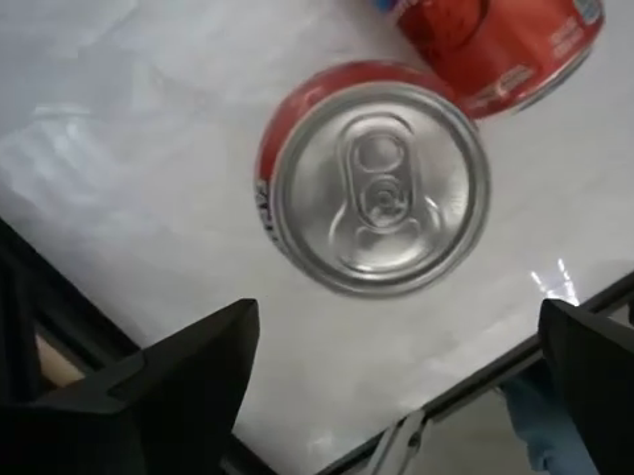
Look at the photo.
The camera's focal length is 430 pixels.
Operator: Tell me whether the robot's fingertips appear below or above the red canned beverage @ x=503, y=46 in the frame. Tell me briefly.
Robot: In the frame, the robot's fingertips are below the red canned beverage @ x=503, y=46.
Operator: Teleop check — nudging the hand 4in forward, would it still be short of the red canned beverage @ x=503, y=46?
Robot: no
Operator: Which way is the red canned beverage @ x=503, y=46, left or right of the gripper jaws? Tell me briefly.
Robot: To center on the red canned beverage @ x=503, y=46, the arm must translate right.
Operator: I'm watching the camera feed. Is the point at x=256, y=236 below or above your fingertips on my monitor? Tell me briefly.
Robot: The point at x=256, y=236 appears above the fingertips in the image.
